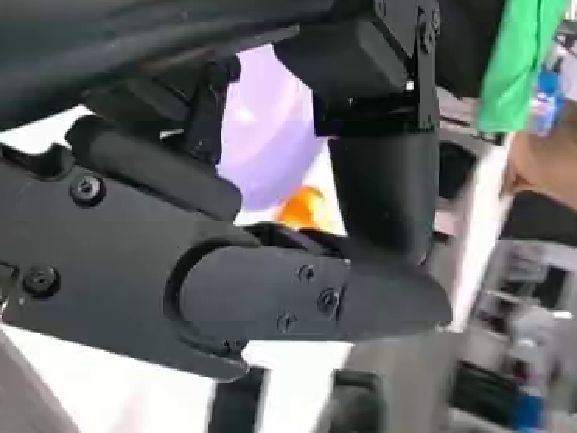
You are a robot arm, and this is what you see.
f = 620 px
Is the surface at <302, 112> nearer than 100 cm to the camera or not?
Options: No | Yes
Yes
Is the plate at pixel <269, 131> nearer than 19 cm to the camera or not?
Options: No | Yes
No
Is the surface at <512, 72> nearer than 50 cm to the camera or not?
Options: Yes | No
No
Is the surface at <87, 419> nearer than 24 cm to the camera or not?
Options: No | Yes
No
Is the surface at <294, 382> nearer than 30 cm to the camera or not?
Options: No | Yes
No
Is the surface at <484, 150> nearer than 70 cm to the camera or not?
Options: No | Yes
No
